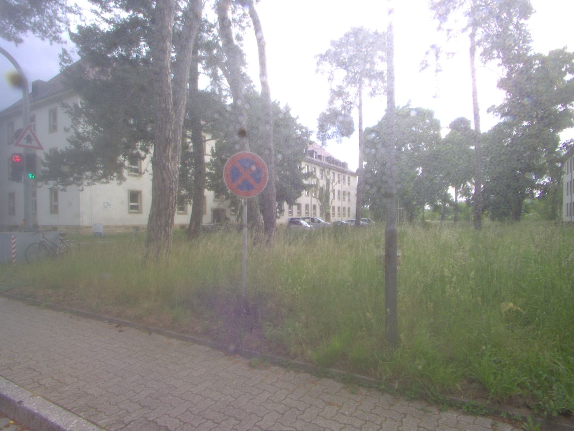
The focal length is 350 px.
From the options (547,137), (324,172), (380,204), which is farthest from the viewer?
(324,172)

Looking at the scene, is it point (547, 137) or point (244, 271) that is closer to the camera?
point (244, 271)

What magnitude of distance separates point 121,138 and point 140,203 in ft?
87.8

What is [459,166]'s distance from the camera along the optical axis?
135 feet

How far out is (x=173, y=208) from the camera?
7.39 m

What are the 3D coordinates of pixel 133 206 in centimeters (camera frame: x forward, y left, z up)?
(3565, 1560, 90)

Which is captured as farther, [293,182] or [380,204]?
[380,204]

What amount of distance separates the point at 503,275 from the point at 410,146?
52.3 m

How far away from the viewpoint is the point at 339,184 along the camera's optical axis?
77.3 m

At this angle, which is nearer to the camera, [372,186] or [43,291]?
[43,291]

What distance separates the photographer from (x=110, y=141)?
9478mm

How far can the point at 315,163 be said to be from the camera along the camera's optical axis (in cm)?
6684

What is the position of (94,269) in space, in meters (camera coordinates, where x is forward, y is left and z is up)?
(6.46, 3.55, -0.95)

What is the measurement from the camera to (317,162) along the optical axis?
66.8m

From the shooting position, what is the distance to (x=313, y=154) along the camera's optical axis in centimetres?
6837

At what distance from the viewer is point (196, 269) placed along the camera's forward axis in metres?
5.95

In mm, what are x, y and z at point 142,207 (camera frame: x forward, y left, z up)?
(34587, 14186, 760)

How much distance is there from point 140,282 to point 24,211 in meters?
37.8

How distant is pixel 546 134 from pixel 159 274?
1895 inches

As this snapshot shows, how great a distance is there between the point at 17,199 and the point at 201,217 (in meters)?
28.8

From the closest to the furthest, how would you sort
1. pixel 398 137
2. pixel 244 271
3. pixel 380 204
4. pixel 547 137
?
pixel 398 137, pixel 244 271, pixel 547 137, pixel 380 204

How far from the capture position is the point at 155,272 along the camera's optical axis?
586 cm

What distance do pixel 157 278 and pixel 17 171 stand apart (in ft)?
129
